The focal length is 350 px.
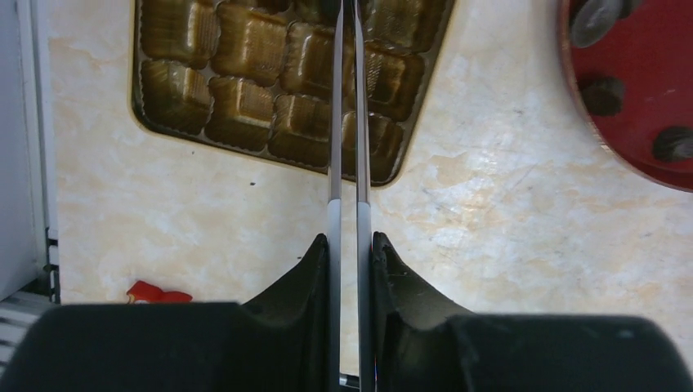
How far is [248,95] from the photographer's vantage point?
0.25m

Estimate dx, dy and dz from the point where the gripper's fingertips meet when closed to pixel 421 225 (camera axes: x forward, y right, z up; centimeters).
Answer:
(16.2, 6.1, -0.7)

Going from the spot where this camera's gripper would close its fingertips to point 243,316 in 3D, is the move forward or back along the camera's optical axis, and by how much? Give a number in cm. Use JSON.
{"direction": "back", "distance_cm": 11.6}

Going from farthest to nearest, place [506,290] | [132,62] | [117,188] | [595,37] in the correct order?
[506,290] > [117,188] > [595,37] > [132,62]

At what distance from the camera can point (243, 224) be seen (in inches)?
12.28

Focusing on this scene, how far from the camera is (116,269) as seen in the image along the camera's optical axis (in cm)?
33.0

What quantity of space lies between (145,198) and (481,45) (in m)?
0.30

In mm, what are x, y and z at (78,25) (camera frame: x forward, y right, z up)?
(255, -200, 125)

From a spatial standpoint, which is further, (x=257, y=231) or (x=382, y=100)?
(x=257, y=231)

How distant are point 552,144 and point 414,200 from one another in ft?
0.39

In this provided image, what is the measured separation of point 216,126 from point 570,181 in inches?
11.18

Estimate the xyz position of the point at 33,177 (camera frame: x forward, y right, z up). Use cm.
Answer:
(34.9, -31.9, 1.8)

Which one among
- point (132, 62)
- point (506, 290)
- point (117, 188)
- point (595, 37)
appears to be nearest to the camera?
point (132, 62)

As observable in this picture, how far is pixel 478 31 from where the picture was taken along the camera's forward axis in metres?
0.26

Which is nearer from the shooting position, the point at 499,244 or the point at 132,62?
the point at 132,62

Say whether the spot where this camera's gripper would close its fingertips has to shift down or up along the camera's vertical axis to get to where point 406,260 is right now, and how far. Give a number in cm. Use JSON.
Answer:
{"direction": "down", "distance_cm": 3.9}

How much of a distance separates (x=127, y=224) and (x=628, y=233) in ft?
1.47

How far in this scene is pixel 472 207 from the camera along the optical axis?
0.30 meters

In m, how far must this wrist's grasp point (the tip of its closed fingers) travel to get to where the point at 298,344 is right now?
0.10

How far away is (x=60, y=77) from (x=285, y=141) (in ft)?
0.61

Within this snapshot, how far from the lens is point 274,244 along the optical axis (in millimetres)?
319

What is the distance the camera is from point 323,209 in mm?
306

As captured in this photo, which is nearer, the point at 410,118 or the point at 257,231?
the point at 410,118

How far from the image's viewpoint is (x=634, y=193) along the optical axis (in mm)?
298

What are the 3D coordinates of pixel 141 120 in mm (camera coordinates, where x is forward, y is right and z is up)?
(224, -135, 48)

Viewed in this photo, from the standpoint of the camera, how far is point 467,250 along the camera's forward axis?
31.9 centimetres

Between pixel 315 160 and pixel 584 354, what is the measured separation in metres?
0.22
